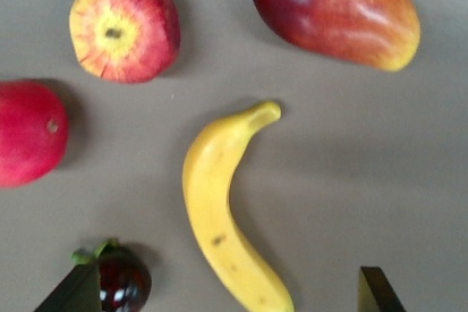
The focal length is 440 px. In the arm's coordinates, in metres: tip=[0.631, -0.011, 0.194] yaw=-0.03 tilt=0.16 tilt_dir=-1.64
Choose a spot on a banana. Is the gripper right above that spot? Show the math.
Banana: at (226, 216)
Going straight down, the gripper lands at: (243, 153)
Offset right in the image ≈ -0.015 m
Offset up in the image ≈ -0.048 m
Image right, in the arm's axes = (cos(yaw), sin(yaw)) = (cos(-0.03), sin(-0.03)) = (1.000, -0.030)
Image up, in the arm's axes = (-sin(yaw), cos(yaw)) = (0.030, 1.000)
Move = offset right × image right + offset up × image up = -0.015 × (1.000, -0.030) + (-0.048) × (0.030, 1.000) = (-0.016, -0.048) m
Target = tip + move = (0.631, -0.011) + (-0.016, -0.048) = (0.615, -0.059) m
Distance to move = √((-0.016)² + (-0.048)²) = 0.051 m
Lined up (within 0.02 m)? 0.051 ≥ 0.02, so no
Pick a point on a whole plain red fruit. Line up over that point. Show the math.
Whole plain red fruit: at (5, 132)
Going straight down, the gripper lands at: (243, 153)
Offset right in the image ≈ -0.152 m
Offset up in the image ≈ 0.030 m
Image right, in the arm's axes = (cos(yaw), sin(yaw)) = (cos(-0.03), sin(-0.03)) = (1.000, -0.030)
Image up, in the arm's axes = (-sin(yaw), cos(yaw)) = (0.030, 1.000)
Move = offset right × image right + offset up × image up = -0.152 × (1.000, -0.030) + 0.030 × (0.030, 1.000) = (-0.151, 0.035) m
Target = tip + move = (0.631, -0.011) + (-0.151, 0.035) = (0.480, 0.024) m
Distance to move = √((-0.151)² + 0.035²) = 0.155 m
Already lined up (within 0.02 m)? 0.155 ≥ 0.02, so no
